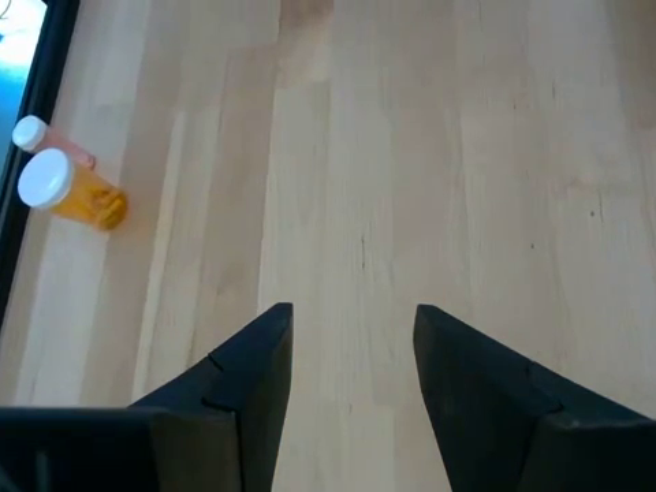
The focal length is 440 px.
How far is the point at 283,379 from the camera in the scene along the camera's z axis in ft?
0.290

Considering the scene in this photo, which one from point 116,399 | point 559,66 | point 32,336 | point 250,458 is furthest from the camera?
point 32,336

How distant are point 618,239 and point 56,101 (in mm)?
491

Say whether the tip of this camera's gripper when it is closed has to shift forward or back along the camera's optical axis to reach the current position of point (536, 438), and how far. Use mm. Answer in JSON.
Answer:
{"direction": "back", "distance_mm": 51}

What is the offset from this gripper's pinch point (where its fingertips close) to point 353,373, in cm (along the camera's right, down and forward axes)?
(0.8, 5.9, 16.3)

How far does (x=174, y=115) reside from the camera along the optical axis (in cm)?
38.0

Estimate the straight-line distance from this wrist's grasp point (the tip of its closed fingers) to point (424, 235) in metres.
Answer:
0.186

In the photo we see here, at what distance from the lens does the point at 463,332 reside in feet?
0.294

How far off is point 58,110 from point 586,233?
46.7 centimetres

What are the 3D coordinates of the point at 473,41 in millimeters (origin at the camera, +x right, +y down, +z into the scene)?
(103, -145, 316)

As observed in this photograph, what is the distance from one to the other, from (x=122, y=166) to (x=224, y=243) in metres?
0.135

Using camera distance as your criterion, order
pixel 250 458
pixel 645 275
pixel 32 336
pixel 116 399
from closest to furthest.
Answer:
pixel 250 458 < pixel 645 275 < pixel 116 399 < pixel 32 336

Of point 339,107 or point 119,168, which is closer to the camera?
point 339,107

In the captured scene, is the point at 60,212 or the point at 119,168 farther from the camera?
the point at 119,168

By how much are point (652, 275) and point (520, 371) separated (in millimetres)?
223

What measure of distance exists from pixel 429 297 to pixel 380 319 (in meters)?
0.033

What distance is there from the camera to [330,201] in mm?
312

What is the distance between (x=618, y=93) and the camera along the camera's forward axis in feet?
0.905

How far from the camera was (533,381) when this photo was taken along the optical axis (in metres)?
0.068

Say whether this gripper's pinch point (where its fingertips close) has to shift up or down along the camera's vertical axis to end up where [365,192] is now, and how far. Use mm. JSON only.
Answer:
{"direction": "up", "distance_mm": 57}

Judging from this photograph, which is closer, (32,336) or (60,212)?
(60,212)

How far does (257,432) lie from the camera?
69 millimetres

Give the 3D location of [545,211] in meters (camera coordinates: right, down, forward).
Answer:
(0.130, -0.021, 0.268)

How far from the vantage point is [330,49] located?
13.83 inches

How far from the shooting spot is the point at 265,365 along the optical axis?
72 mm

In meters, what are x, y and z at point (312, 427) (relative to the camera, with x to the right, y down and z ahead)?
(-0.010, 0.111, 0.270)
